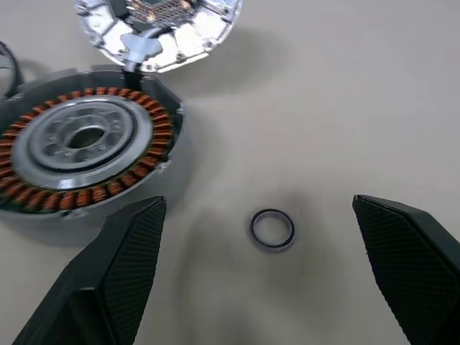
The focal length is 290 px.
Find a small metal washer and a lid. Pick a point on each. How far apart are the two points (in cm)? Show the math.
Small metal washer: pixel (269, 212), depth ≈ 12.7 cm
Lid: pixel (159, 36), depth ≈ 14.9 cm
Difference in the image plane ≈ 10.5 cm
Depth difference = 14.9 - 12.7 = 2.2 cm
Total distance = sqrt(difference in the image plane^2 + depth difference^2) = sqrt(10.5^2 + 2.2^2) = 10.7 cm
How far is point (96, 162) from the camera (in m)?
0.118
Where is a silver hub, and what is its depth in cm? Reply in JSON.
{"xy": [87, 139], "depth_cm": 13.2}
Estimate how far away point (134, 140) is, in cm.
12.7
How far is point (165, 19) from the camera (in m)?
0.149
